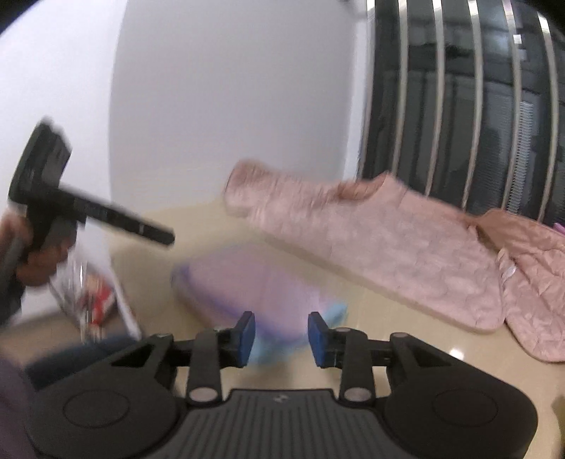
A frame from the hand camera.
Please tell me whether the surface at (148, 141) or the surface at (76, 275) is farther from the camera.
The surface at (76, 275), I'd say.

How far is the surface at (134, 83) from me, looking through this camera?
It's 419 millimetres away.

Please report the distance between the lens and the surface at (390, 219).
Its depth is about 625 millimetres.

